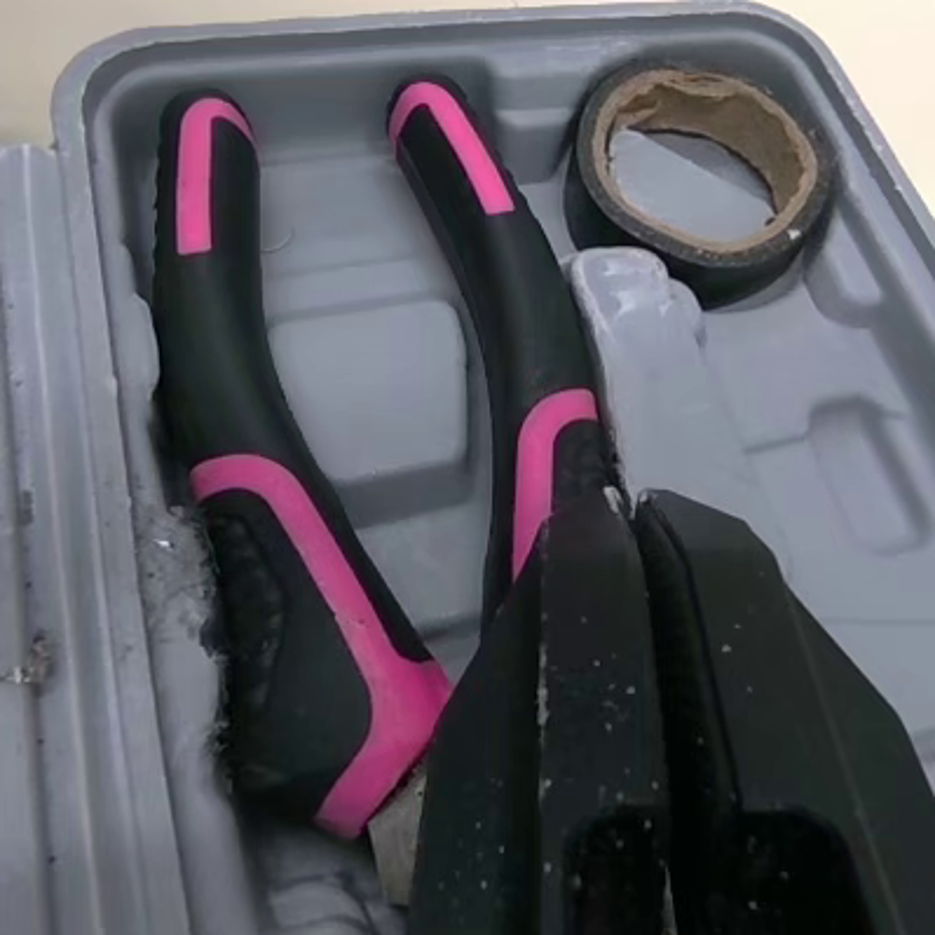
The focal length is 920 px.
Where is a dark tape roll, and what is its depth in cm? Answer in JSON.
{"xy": [713, 106], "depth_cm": 15.1}
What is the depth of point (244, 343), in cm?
11.2
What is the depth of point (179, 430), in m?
0.107
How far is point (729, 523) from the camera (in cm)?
8.6
